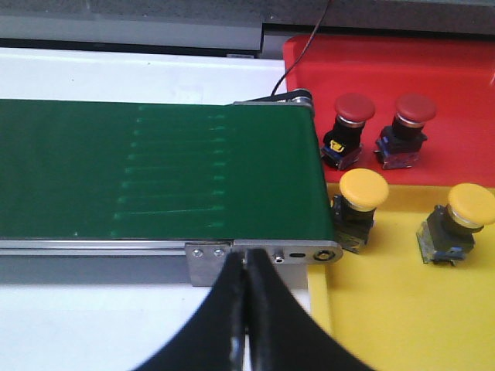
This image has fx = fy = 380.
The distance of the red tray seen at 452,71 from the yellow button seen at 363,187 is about 339 mm.
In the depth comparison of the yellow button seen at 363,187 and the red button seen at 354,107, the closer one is the yellow button.
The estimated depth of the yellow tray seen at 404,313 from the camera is 311 mm.
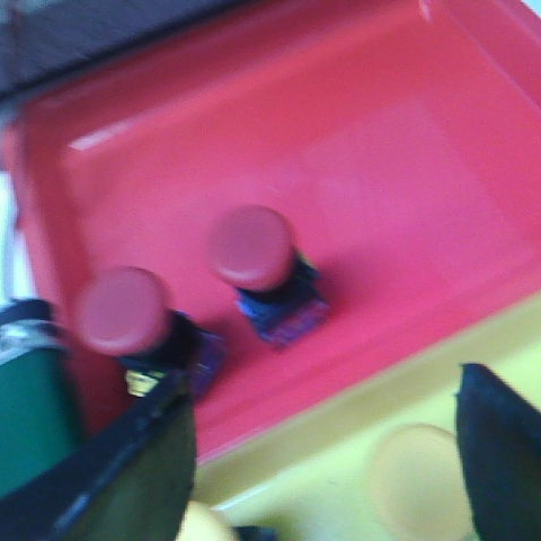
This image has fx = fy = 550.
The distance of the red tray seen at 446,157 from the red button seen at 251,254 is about 163 mm.
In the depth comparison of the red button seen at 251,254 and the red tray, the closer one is the red button.
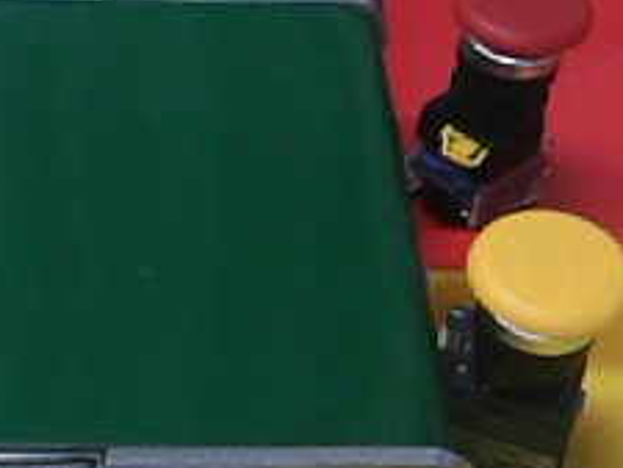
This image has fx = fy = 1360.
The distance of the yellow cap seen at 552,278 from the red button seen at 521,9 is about 97 mm.
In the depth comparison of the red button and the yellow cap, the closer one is the yellow cap.
